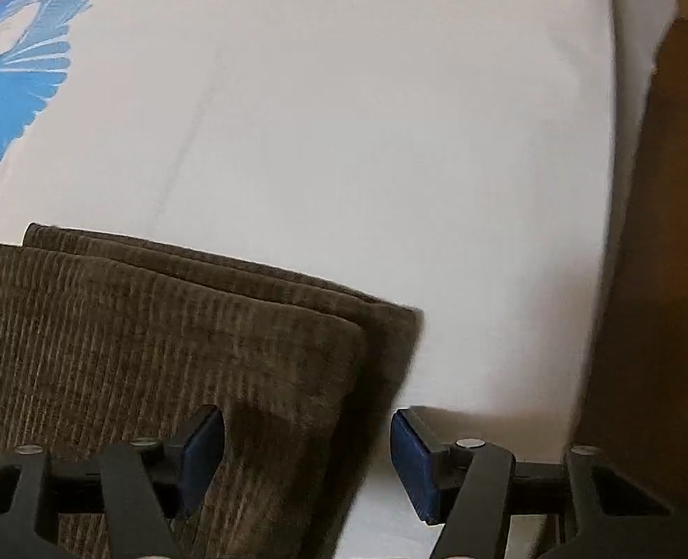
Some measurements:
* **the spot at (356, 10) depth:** 24.2 cm
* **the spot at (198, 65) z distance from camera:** 27.2 cm
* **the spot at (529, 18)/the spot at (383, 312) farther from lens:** the spot at (529, 18)
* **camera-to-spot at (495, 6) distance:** 21.3 cm
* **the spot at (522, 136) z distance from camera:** 18.6 cm
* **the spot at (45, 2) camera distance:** 44.1 cm
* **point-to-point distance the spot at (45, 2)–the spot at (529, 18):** 50.1 cm
